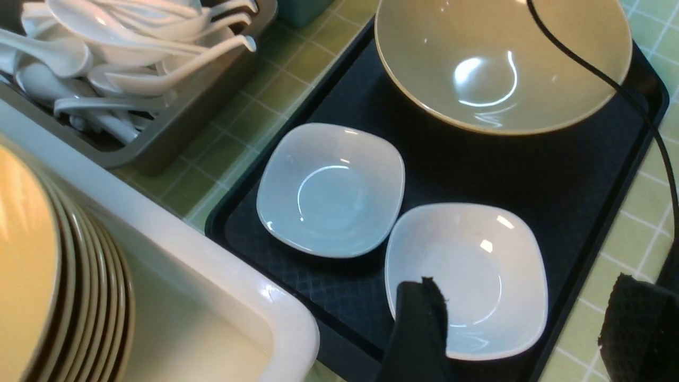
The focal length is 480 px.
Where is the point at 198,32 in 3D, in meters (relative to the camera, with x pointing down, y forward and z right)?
(-0.147, 0.432, -0.128)

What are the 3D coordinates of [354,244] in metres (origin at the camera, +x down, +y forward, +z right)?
(0.041, 0.413, 0.011)

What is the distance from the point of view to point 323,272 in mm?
417

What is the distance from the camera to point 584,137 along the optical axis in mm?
459

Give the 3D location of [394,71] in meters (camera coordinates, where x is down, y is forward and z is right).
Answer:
(-0.110, 0.421, 0.047)

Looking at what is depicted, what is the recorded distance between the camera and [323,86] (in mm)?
490

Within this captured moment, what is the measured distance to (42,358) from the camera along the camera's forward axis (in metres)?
0.244

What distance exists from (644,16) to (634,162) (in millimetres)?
189

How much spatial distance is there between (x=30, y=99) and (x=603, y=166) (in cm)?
54.6

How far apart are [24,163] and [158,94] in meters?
0.189

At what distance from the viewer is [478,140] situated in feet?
1.518

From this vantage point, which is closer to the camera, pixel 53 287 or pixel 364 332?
pixel 53 287

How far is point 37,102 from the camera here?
466mm

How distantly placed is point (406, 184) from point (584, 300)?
0.581 ft

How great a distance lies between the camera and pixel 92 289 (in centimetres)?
27.7

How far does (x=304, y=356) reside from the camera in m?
0.265

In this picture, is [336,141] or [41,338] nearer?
[41,338]

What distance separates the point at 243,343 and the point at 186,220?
129 millimetres

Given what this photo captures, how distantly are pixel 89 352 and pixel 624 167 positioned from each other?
453 mm

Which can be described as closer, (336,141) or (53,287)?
(53,287)

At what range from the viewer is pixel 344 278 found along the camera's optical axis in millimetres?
413
